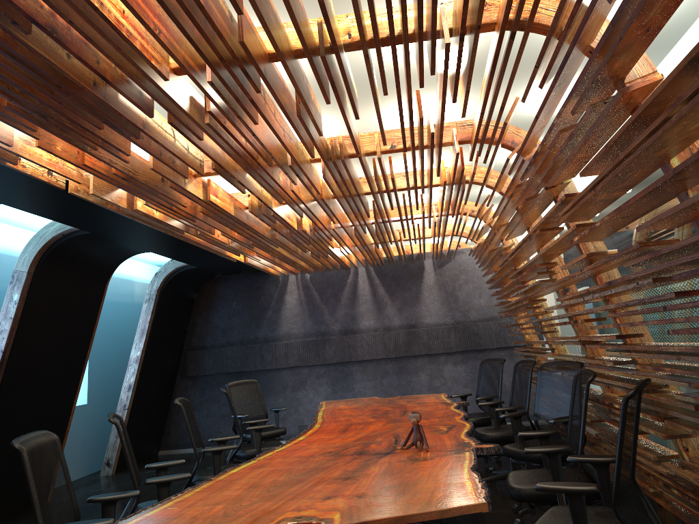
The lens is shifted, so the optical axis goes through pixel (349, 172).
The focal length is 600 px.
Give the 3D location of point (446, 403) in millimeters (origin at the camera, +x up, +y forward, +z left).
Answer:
(-2633, 6810, -1099)

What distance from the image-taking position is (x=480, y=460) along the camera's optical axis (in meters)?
7.64

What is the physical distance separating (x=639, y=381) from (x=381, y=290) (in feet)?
22.5

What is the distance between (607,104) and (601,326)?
210cm

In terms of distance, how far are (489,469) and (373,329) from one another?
13.1 ft

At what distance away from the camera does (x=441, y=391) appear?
10.4 metres

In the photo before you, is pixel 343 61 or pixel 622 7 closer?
pixel 622 7

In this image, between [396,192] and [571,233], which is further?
[396,192]

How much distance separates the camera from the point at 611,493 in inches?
129

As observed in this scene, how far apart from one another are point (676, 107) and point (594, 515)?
7.12 ft

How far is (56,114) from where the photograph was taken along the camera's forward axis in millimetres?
3386

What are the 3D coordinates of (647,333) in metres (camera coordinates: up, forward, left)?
(-1.19, 4.43, -2.20)

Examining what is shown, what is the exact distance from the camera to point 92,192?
487 cm

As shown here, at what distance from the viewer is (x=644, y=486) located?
4.79m

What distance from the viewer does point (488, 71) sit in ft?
11.5

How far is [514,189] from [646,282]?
208 cm

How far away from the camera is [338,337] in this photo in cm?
1083

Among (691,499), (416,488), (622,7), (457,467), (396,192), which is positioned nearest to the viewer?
(622,7)

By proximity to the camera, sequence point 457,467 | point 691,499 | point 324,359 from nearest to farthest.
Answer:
point 457,467, point 691,499, point 324,359

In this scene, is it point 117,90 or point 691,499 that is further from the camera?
point 691,499

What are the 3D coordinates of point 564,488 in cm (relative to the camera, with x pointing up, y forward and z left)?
(-146, 276, -99)

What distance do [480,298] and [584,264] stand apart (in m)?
6.41

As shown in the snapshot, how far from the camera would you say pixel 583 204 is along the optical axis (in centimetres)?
367
